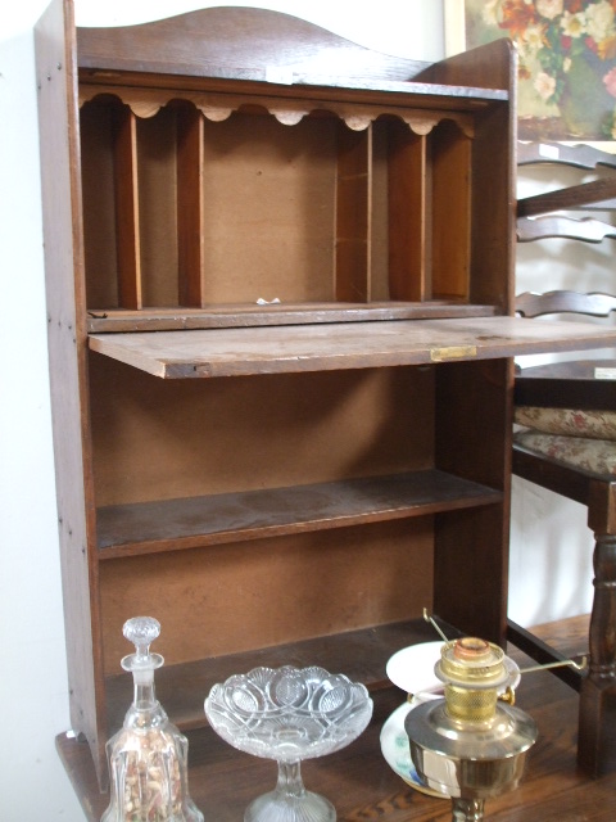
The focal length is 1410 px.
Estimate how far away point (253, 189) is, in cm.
214.7
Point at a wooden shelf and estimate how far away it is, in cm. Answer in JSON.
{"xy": [272, 315], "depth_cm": 197.6}
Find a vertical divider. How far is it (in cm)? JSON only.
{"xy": [126, 208], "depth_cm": 199.1}
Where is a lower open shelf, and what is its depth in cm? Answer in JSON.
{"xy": [281, 513], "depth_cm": 204.8}
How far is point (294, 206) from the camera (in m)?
2.185
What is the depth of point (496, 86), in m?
2.097
